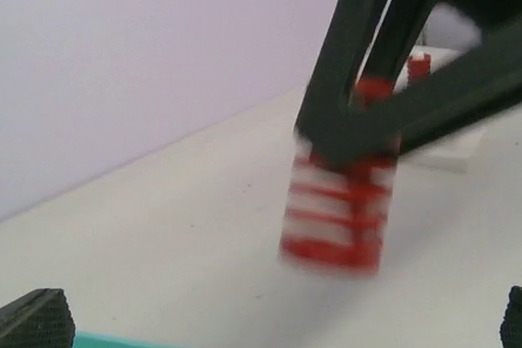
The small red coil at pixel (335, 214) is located 1.6in from the end effector's fingertips.
